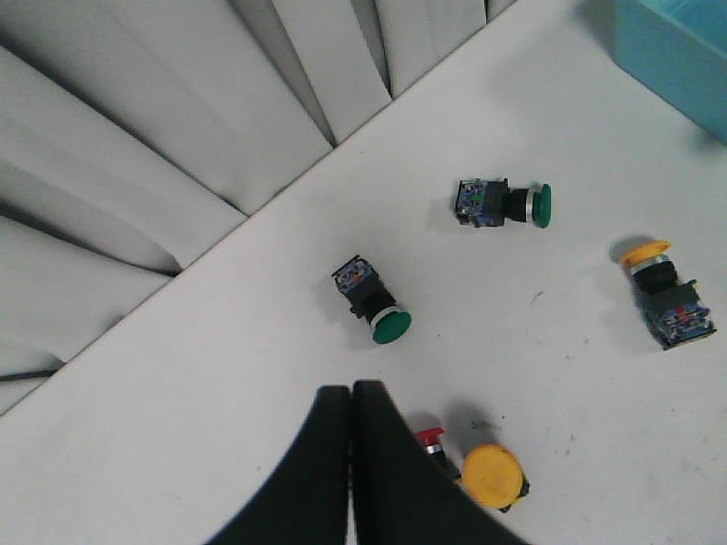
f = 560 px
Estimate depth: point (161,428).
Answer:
Around 0.517 meters.
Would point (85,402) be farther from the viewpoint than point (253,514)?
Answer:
Yes.
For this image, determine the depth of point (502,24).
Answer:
0.559 meters.
